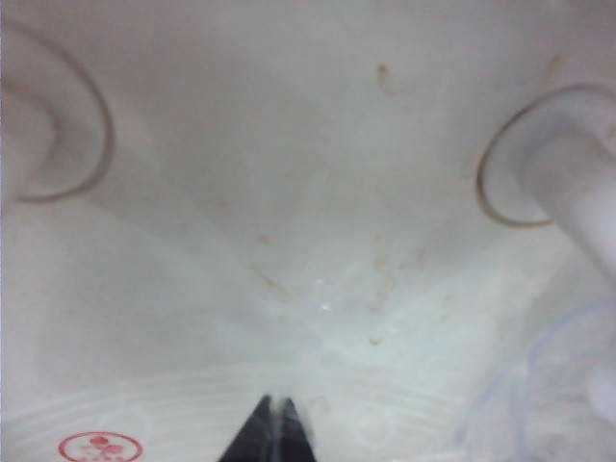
<question>How far is the spot at pixel (333, 325) from where the picture was taken? In centimetres, please. Leave out the unit.</question>
<answer>11.4</answer>
<question>How far does the camera sit from the spot at pixel (392, 305)? In centimetres, please. Leave out the unit.</question>
<answer>11.2</answer>
<question>Where along the depth axis is the spot at pixel (394, 259), counting from the camera? In centimetres, please. Leave out the unit.</question>
<answer>10.1</answer>
<question>how far apart the spot at pixel (392, 305) and the spot at pixel (333, 325)
In centimetres, please. Leave out the unit.</question>
<answer>1.6</answer>
<question>Let me know whether the spot at pixel (481, 200) is farther from the camera than 15 cm.</question>
<answer>No</answer>
